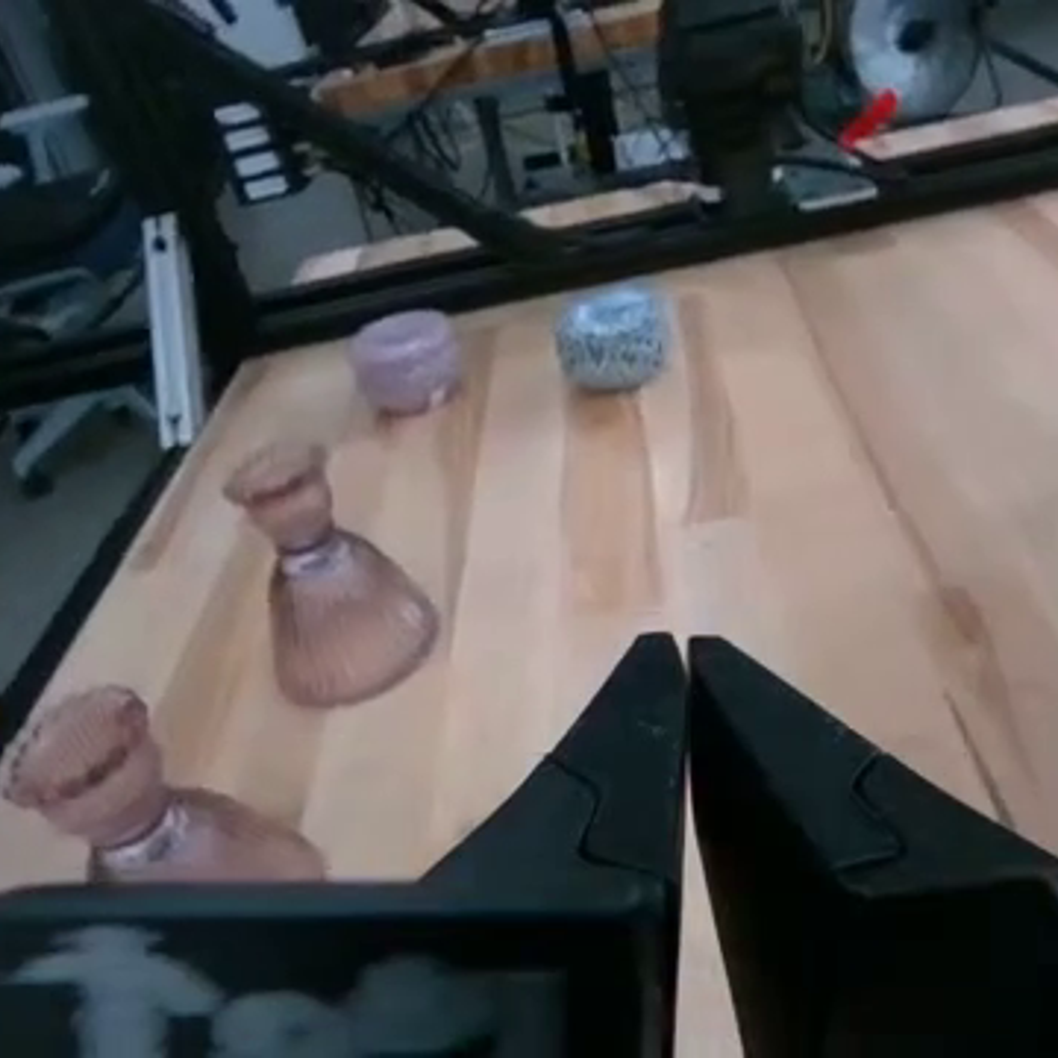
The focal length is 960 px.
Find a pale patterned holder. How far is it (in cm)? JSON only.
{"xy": [401, 354], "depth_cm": 52.7}
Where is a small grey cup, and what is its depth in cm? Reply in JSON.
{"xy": [609, 327], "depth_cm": 49.8}
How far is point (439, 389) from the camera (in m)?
0.543
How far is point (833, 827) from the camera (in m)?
0.065
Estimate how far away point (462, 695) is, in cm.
35.8
